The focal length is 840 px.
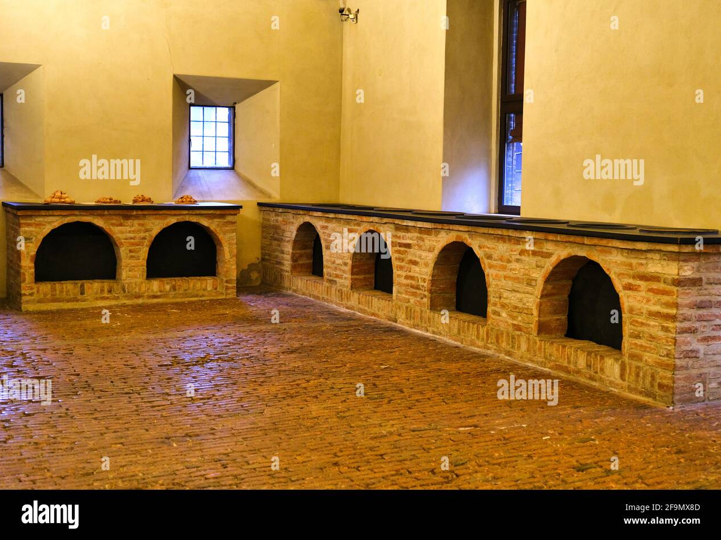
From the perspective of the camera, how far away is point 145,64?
12.1 m

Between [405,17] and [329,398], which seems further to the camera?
[405,17]

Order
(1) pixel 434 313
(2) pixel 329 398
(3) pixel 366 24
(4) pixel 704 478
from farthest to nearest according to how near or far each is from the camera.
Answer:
(3) pixel 366 24
(1) pixel 434 313
(2) pixel 329 398
(4) pixel 704 478

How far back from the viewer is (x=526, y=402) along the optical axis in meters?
6.41

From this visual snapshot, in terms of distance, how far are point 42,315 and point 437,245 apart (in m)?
4.85

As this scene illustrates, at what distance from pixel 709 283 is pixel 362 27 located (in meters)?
7.97

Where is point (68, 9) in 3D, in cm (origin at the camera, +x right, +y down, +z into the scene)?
(-400, -358, 1151)

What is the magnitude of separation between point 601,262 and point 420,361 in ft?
6.36

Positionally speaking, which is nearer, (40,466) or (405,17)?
(40,466)

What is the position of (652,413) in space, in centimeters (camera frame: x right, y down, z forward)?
(212, 104, 610)

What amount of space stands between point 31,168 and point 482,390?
786 cm

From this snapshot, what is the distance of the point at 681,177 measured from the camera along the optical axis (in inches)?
298

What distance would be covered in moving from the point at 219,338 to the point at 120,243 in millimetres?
2843

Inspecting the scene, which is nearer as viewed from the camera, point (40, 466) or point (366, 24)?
point (40, 466)

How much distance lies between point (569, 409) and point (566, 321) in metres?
1.58

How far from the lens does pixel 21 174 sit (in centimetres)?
1192

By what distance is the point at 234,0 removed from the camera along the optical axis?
12.6m

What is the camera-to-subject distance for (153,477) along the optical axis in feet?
15.4

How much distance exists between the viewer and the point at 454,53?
10695 millimetres

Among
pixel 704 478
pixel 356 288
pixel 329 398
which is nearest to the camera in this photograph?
pixel 704 478

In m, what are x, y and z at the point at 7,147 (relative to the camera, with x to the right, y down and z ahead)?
(-5.08, -1.76, 12.06)

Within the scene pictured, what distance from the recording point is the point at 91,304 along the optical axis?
10.8 metres

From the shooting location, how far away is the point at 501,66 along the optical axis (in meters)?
10.9
